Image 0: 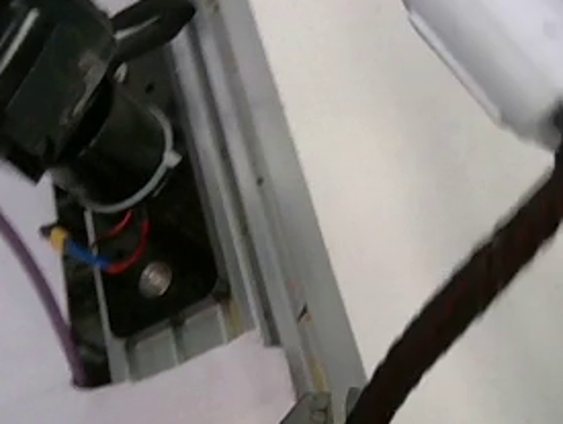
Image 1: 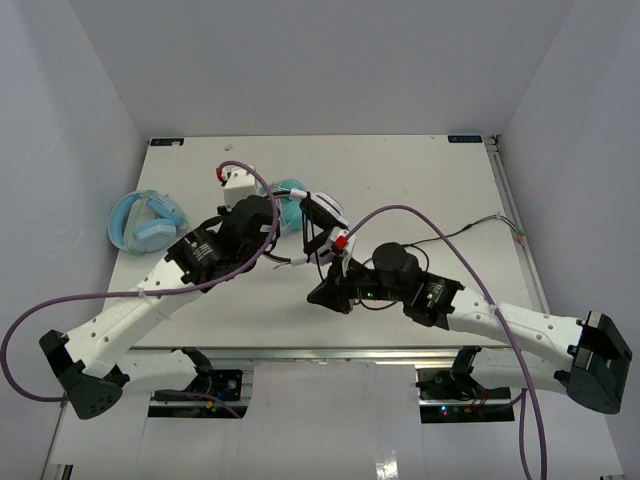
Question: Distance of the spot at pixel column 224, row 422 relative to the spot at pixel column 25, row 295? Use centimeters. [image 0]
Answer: 17 cm or so.

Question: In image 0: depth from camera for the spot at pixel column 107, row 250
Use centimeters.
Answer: Around 45 cm.

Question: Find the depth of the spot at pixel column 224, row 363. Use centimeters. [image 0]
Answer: It's 40 cm away.

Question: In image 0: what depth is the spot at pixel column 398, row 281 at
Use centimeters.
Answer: 37 cm, roughly.

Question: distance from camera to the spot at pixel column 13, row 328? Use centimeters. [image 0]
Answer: The depth is 48 cm.

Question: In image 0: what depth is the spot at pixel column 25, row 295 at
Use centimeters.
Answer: Depth: 49 cm.

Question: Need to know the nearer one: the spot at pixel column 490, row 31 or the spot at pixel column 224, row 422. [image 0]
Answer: Should be the spot at pixel column 490, row 31.

